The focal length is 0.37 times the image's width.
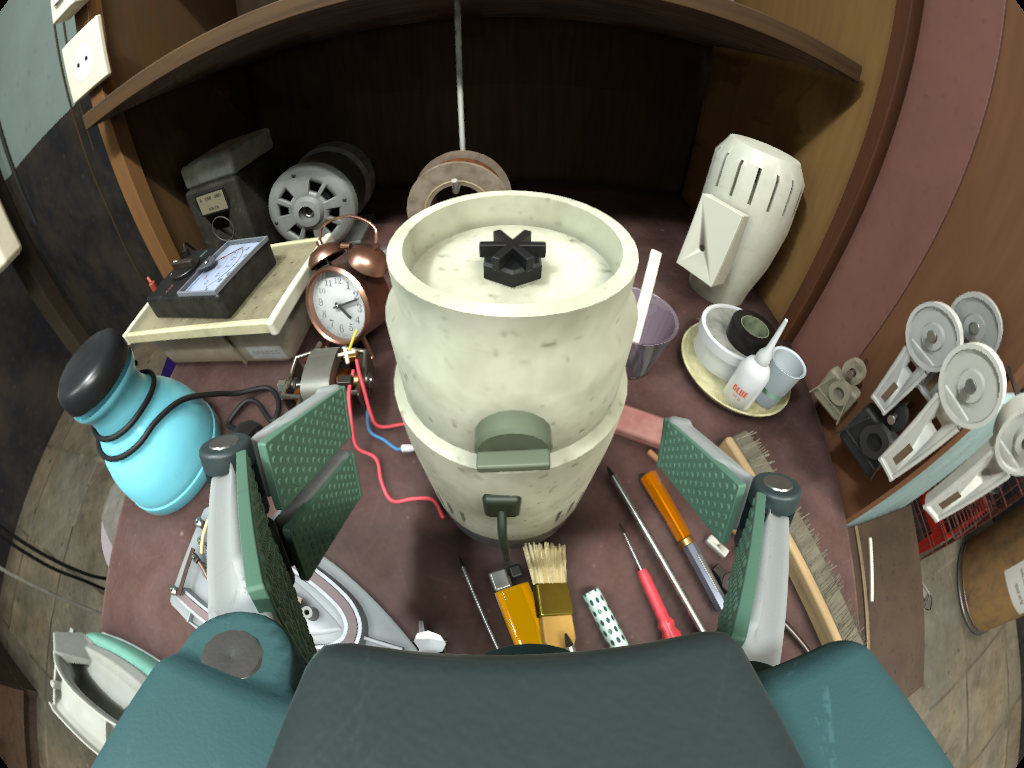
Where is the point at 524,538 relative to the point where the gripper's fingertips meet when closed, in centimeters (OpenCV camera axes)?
(0.9, 5.8, 3.4)

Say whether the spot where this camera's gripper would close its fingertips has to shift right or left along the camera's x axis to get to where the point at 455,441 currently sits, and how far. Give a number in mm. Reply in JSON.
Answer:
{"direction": "left", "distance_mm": 18}

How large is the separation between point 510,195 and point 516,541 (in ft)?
0.620

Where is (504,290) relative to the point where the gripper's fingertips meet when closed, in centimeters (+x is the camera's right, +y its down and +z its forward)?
(0.0, -6.1, -5.2)

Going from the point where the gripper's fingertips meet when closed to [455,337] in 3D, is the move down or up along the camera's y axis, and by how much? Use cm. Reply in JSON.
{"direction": "up", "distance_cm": 4.3}

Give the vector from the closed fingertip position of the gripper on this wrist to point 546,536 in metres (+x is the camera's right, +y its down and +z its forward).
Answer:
(0.024, 0.067, 0.059)

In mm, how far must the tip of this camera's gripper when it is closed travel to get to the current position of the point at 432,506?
109

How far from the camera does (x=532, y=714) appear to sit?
0.63 inches

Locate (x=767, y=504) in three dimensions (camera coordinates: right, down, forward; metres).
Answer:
(0.085, 0.040, 0.103)

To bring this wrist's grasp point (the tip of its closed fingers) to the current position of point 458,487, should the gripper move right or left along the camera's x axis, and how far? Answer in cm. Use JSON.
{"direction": "left", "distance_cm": 2.0}

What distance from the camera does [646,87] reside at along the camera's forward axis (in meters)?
0.470

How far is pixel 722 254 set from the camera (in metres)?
0.325

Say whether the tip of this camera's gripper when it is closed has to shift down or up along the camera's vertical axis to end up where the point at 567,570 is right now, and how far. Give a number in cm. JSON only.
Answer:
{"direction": "down", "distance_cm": 8.9}

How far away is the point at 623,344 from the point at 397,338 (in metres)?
0.072

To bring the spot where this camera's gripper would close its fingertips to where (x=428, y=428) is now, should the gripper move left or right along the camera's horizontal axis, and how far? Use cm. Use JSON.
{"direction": "left", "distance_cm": 2.9}

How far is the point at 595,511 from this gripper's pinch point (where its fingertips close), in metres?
0.113

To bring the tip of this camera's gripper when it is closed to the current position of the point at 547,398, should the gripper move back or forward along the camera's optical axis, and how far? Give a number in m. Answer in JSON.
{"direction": "back", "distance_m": 0.063}

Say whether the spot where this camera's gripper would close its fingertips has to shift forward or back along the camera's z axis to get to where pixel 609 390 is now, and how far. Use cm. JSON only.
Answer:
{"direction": "back", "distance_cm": 4.5}

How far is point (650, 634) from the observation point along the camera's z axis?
0.634 feet

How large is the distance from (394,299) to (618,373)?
0.263 feet
